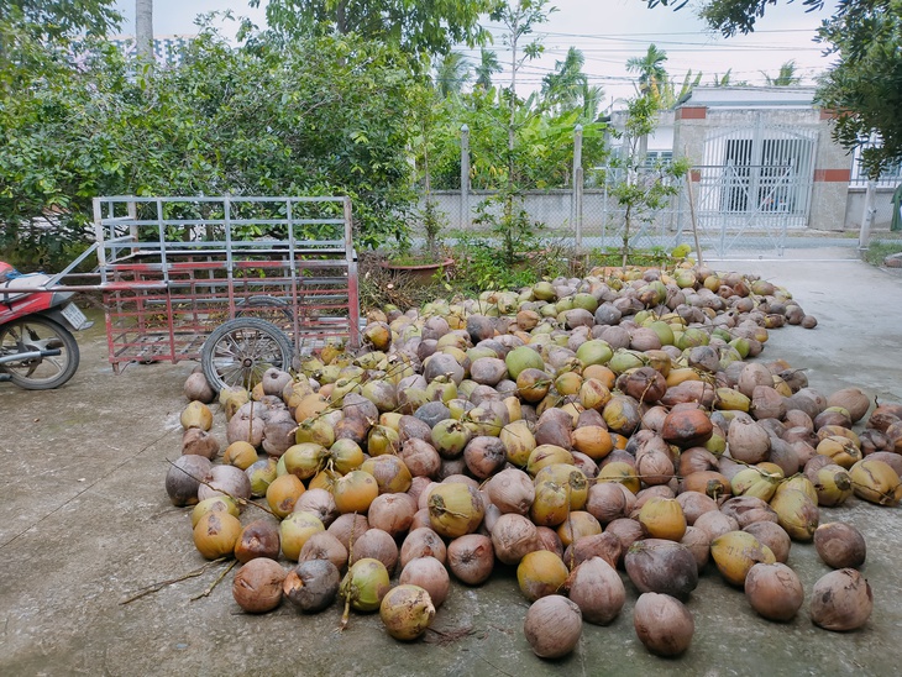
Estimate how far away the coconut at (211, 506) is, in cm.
304.1
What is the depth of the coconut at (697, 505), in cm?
293.8
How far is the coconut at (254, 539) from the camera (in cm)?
276.2
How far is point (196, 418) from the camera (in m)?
4.13
